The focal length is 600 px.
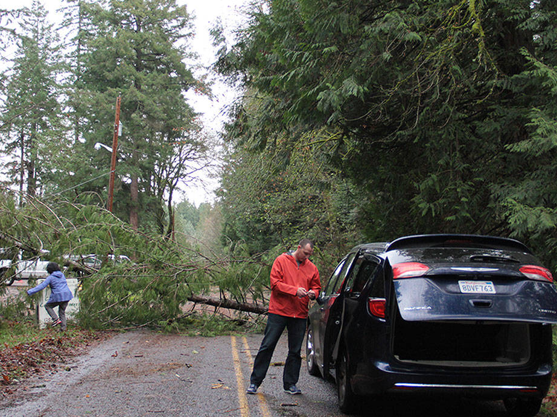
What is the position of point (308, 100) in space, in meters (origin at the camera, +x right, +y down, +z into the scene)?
(0.52, -1.91, 10.57)

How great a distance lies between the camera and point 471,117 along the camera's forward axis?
38.2ft

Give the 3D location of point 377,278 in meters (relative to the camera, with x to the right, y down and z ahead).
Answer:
(0.97, 0.69, 5.91)

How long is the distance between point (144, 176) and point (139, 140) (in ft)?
9.02

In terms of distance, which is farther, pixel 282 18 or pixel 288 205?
pixel 288 205

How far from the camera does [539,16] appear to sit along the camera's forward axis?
32.4 ft

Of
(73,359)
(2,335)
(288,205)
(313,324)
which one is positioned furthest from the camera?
(288,205)

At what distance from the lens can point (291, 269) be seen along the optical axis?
7.31 meters

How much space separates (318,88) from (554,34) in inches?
153

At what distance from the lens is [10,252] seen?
15.3 metres

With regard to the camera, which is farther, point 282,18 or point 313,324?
point 282,18

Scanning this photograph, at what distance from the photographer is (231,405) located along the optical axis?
22.1 feet

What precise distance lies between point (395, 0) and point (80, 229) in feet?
32.3

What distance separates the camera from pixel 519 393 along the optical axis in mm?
5466

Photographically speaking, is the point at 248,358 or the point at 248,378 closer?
the point at 248,378

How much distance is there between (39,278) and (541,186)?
1324 cm

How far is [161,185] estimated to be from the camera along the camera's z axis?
44240 mm

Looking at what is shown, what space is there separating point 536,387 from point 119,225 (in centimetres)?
1244

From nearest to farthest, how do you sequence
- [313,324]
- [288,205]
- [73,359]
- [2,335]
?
[313,324]
[73,359]
[2,335]
[288,205]

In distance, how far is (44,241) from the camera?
50.8ft

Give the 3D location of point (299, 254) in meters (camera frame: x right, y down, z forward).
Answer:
(0.25, 0.56, 7.31)

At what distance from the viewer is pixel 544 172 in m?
9.88

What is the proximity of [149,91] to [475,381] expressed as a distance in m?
40.1
